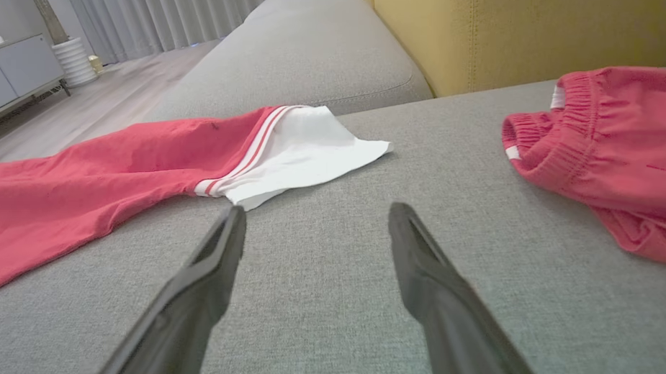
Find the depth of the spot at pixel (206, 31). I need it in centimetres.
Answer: 345.1 cm.
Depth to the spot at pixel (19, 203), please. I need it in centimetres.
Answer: 31.0 cm.
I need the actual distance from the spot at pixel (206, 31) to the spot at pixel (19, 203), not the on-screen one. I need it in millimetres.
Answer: 3639 mm.
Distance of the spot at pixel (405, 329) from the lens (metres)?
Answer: 0.172 m.
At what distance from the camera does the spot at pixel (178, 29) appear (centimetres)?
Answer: 343.8 cm.
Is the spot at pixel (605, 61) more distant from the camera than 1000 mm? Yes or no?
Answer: No.
